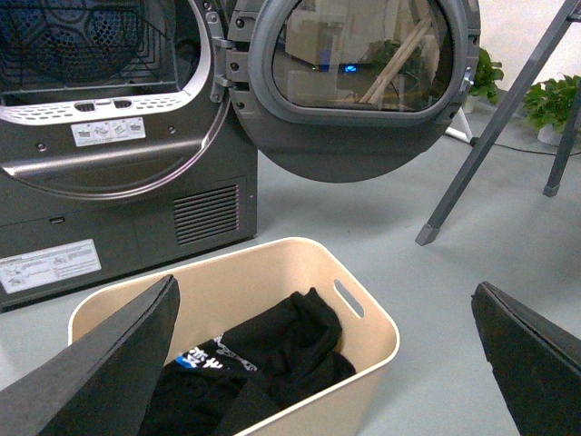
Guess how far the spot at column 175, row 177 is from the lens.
78.6 centimetres.
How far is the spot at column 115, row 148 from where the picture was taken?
72.8 centimetres.
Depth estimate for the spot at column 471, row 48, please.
75.7 centimetres.
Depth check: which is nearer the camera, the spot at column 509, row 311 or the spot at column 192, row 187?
The spot at column 509, row 311.
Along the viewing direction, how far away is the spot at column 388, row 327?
46.1 centimetres.
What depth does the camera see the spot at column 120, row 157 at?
73.1 centimetres.
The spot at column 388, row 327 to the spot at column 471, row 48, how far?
63.6 centimetres.
